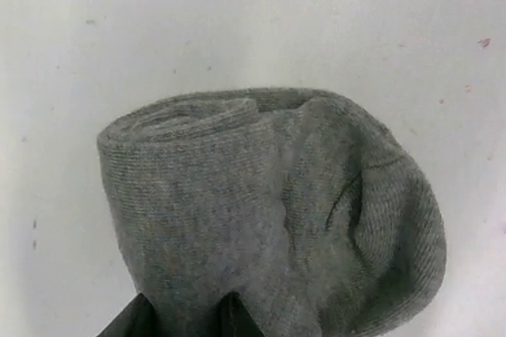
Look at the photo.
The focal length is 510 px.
**Right or left: which way to slide the gripper toward the tightly grey sock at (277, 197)?**
Right

**Give the along-axis distance from the fingertip plane to the tightly grey sock.**
1.3 cm

